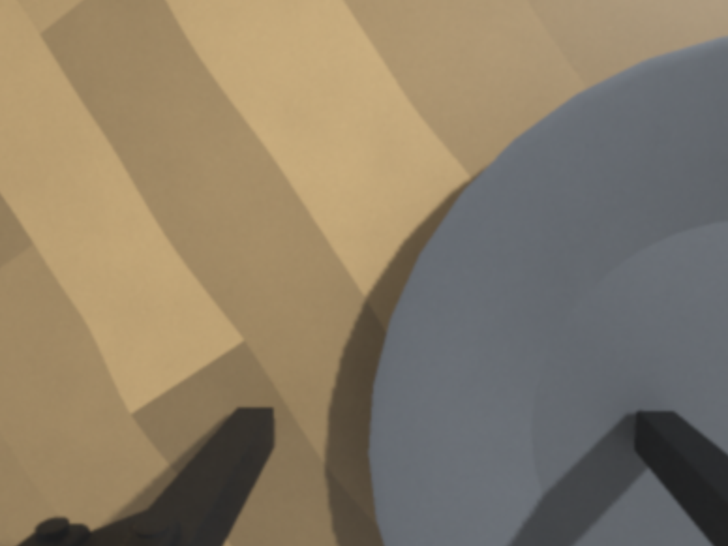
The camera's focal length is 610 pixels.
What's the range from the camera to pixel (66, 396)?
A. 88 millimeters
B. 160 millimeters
B
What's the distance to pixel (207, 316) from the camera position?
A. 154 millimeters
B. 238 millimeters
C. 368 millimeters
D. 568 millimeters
A
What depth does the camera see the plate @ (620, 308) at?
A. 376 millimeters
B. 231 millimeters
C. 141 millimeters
C
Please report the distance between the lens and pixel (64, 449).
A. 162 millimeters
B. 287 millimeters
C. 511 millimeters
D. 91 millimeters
A
